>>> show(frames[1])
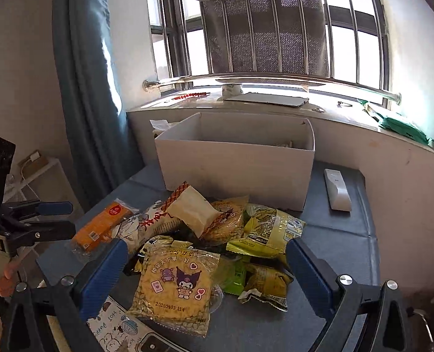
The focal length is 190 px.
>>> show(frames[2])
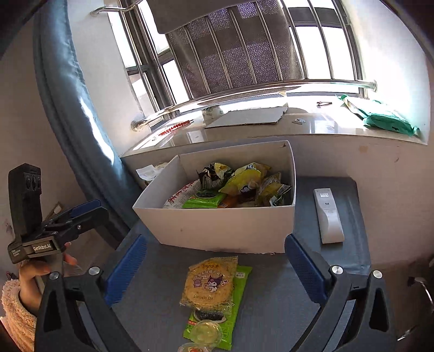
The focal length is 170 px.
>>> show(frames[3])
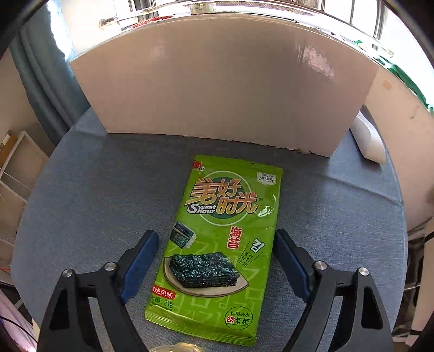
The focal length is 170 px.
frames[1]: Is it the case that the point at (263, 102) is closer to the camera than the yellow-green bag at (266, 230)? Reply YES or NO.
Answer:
NO
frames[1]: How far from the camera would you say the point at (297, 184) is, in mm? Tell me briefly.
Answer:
Somewhere near 295 mm.
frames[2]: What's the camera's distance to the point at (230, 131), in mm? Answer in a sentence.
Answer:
It's roughly 486 mm from the lens.
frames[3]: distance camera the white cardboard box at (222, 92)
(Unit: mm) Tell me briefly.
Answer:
Estimated at 117 mm.
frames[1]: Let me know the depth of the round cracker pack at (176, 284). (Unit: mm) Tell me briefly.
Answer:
Around 167 mm.
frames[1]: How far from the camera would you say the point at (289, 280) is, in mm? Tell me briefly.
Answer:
192 mm.
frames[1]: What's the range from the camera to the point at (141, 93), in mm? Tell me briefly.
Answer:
839 mm from the camera.
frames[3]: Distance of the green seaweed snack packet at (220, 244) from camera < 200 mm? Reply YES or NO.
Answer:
YES
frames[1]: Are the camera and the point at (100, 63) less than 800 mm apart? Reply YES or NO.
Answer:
YES
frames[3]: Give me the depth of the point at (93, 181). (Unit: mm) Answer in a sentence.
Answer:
It's 152 mm away.
